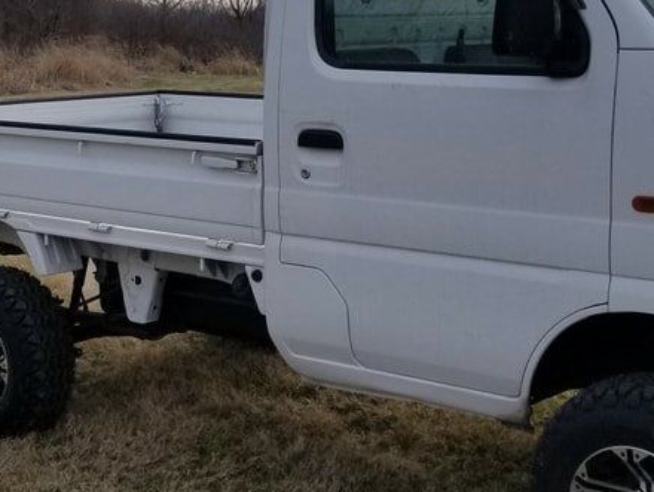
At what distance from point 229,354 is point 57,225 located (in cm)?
162

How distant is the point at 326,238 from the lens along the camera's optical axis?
380 centimetres

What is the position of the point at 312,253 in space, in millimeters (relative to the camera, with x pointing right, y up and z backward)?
(-47, -25, -3842)

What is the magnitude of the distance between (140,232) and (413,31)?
1.49m

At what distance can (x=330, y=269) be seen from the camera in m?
3.81

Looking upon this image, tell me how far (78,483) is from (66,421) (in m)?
0.69

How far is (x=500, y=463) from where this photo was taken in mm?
4654

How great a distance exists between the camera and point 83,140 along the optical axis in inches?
183

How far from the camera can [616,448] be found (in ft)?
10.6

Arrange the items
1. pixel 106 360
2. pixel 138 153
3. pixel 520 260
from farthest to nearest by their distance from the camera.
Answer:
pixel 106 360
pixel 138 153
pixel 520 260

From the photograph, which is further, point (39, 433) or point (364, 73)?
point (39, 433)

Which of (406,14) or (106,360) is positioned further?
(106,360)

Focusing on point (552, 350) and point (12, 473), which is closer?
point (552, 350)

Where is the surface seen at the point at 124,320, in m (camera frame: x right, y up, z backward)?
(-0.90, -0.33, -5.11)

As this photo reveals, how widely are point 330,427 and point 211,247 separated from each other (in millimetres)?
1304

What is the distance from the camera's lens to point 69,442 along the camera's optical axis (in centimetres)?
495

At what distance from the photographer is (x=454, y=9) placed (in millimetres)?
3475

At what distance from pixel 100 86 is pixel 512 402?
23.0 m

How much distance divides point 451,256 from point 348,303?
0.44m

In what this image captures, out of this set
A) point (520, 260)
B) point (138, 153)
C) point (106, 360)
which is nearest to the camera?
point (520, 260)

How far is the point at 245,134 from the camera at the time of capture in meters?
6.10

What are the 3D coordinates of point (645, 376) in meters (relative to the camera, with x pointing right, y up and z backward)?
(0.95, -0.39, -3.26)

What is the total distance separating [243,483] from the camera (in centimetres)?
453
